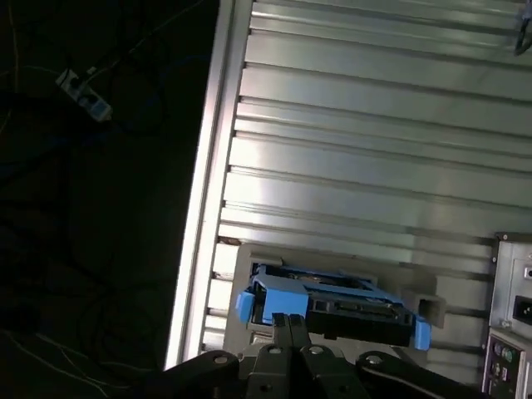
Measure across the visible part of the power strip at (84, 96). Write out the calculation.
Real size ≈ 24.1 cm
Edges: (61, 74), (109, 119)
Size in pixels = √((109 - 61)² + (119 - 74)²) = 66 px
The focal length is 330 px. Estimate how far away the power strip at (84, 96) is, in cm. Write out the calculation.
Depth = focal length × real size / size in pixels = 330 × 24.1 / 66 = 120.5 cm
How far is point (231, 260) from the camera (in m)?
0.362
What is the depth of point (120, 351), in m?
1.186
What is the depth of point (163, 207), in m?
1.194
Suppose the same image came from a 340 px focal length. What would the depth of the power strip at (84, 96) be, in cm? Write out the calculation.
Depth = focal length × real size / size in pixels = 340 × 24.1 / 66 = 124.2 cm
